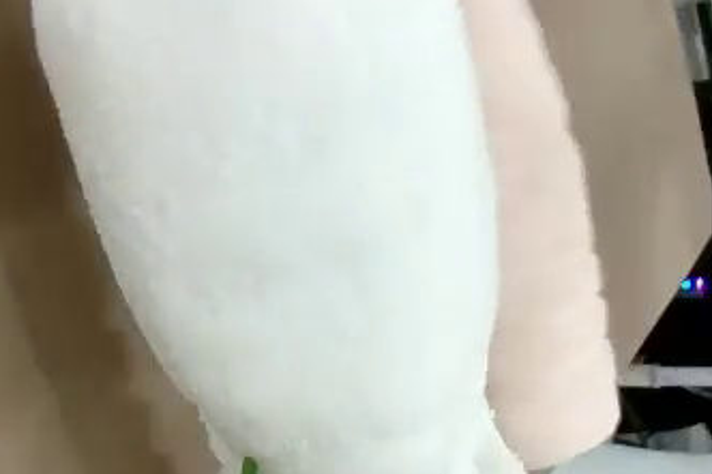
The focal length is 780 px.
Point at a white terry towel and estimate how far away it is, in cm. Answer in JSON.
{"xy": [251, 33], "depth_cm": 10.0}
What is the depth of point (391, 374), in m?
0.12
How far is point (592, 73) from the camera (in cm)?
48.1
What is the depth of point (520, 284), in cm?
26.3
